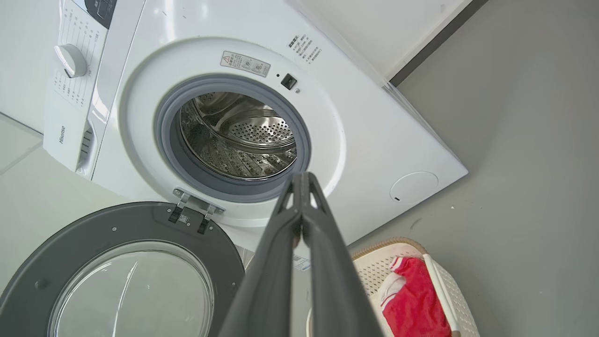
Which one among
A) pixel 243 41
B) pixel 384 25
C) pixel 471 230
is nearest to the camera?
pixel 243 41

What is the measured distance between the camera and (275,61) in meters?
0.39

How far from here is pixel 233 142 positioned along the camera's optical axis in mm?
926

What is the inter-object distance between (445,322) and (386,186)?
0.925 ft

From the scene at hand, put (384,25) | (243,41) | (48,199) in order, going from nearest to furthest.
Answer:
(243,41), (384,25), (48,199)

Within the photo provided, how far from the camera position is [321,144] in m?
0.50

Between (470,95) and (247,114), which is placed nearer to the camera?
(470,95)

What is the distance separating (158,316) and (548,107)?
0.96 meters

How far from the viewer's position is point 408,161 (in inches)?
19.90

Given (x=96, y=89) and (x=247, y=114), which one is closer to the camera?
(x=96, y=89)

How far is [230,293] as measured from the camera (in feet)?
1.86

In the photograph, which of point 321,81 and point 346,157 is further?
point 346,157

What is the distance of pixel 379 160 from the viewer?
50.5 cm

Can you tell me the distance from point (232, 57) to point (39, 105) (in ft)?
4.05

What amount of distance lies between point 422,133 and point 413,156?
5.8cm

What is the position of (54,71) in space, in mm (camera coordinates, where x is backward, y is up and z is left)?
(-406, 176, 444)

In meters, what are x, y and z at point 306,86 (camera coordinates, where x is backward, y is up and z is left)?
(-0.420, 0.146, -0.018)

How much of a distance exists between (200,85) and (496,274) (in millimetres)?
658

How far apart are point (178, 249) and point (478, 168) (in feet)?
2.43

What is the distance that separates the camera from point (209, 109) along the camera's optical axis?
2.826 feet

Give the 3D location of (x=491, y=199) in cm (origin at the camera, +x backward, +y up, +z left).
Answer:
(-49.4, -7.0, -42.5)

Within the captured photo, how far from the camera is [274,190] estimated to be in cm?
60.5

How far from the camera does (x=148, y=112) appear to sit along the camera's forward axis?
0.46 metres
